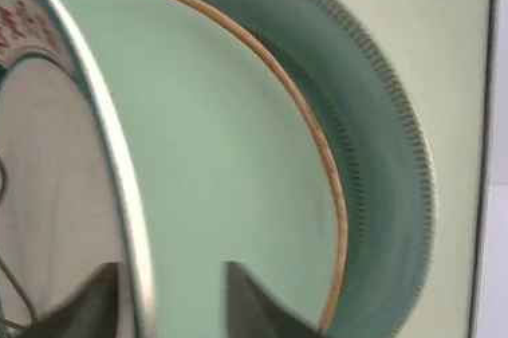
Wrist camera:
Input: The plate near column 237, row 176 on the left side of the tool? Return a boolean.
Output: False
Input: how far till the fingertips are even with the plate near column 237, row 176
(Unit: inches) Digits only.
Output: 2.1
